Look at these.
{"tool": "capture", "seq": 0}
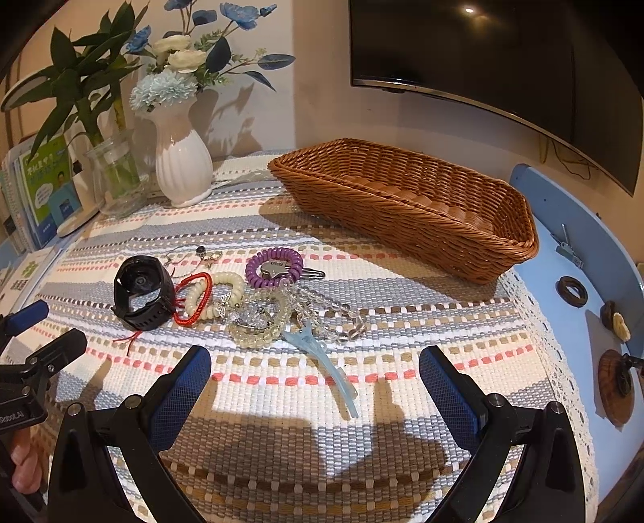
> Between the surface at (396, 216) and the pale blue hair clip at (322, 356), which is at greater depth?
The surface at (396, 216).
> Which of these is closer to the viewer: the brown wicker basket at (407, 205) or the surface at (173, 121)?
The brown wicker basket at (407, 205).
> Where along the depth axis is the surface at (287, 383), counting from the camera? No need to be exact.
15 cm.
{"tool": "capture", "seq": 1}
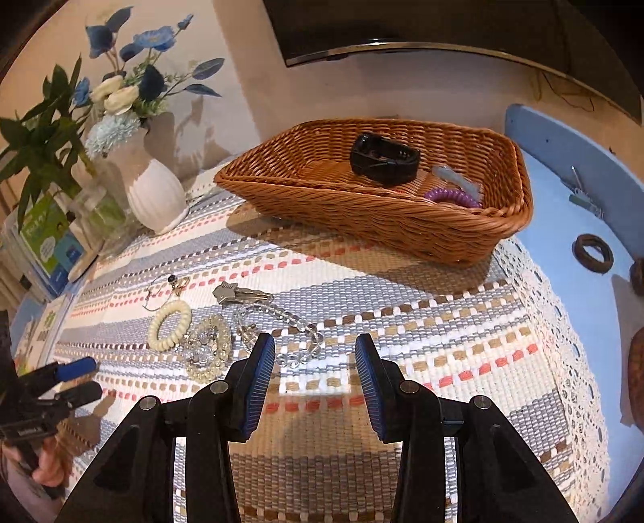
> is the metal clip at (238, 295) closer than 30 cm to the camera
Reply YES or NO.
YES.
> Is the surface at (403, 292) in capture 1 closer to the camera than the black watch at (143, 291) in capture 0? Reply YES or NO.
YES.
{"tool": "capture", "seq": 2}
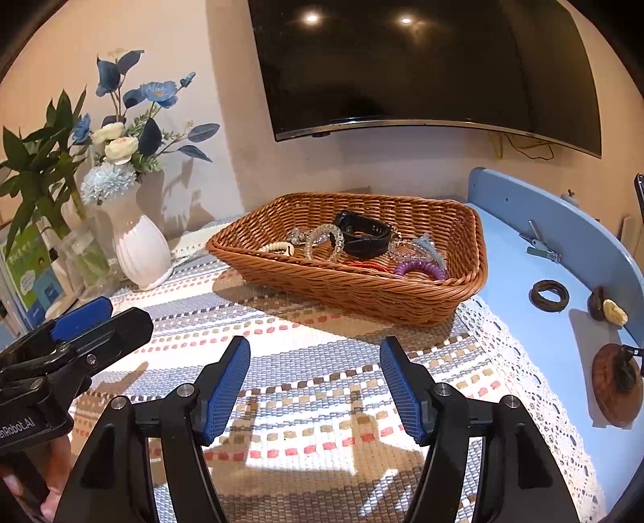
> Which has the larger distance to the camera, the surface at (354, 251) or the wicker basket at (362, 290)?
The surface at (354, 251).
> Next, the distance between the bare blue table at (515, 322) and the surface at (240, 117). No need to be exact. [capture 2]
48 cm.
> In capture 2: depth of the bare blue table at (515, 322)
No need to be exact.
18 cm.
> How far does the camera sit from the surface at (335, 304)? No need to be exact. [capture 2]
24 cm.
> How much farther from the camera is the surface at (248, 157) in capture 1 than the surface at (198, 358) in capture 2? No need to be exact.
5 cm.
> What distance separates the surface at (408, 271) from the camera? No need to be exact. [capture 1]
17 cm.
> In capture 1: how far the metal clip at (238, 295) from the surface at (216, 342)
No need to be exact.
4 cm.
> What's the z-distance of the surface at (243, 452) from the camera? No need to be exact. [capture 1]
12 cm.
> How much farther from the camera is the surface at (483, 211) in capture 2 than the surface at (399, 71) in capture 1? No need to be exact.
10 cm.
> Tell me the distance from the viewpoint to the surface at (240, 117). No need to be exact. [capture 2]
35 cm.
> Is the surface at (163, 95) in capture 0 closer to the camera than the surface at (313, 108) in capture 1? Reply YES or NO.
YES.
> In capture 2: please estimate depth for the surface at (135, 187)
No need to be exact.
28 cm.
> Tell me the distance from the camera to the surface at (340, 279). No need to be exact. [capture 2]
18 cm.
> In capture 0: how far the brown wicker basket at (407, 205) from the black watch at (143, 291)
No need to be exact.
25 cm.
